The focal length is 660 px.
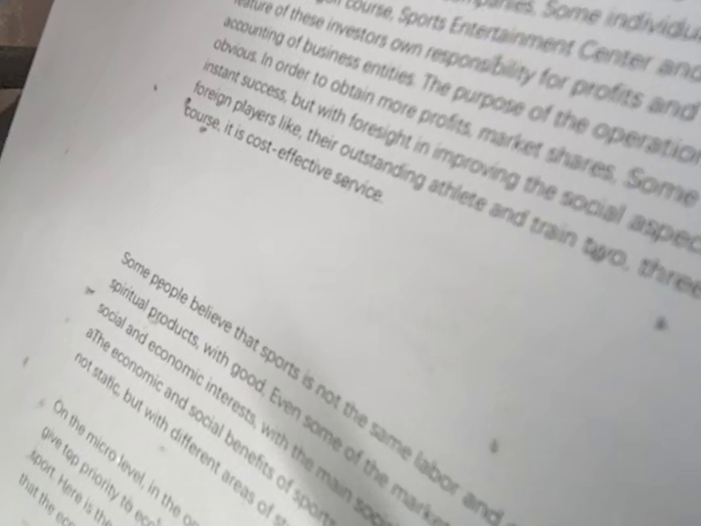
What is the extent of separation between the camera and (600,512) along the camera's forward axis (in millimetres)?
104

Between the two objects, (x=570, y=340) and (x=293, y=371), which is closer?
(x=570, y=340)

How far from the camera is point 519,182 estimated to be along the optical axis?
0.117 meters

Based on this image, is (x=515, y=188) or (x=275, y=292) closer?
(x=515, y=188)

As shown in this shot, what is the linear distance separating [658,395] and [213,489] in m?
0.086

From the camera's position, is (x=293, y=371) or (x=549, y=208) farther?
(x=293, y=371)

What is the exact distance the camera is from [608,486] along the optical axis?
0.104 metres

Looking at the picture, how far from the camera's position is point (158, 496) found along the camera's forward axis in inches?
5.88

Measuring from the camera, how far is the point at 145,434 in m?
0.154

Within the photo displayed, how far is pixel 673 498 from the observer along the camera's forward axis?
10.0 cm

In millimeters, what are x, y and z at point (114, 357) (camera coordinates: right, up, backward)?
(-62, -23, -164)

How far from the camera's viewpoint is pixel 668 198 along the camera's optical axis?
0.346 feet

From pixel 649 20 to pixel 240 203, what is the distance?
0.274 ft

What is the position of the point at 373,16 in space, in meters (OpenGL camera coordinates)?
(0.003, 0.048, -0.137)

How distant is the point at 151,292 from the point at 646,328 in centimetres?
10.7

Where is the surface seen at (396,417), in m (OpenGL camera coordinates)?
(0.007, -0.025, -0.122)

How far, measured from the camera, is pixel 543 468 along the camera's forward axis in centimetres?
10.9

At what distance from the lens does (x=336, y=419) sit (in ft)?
0.421

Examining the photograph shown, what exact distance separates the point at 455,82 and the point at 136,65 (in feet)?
0.322
